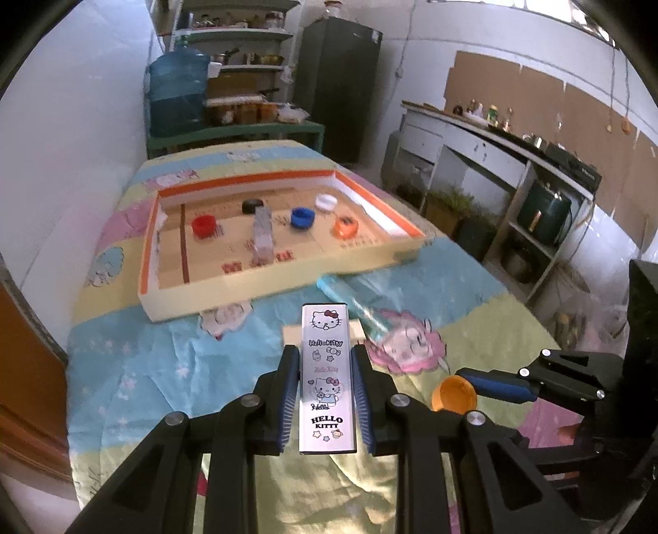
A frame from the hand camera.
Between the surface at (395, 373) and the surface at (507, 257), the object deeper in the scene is the surface at (507, 257).
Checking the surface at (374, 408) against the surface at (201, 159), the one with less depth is the surface at (374, 408).
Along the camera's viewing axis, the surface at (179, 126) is 29.3 inches out.
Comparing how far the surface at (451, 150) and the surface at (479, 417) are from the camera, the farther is the surface at (451, 150).
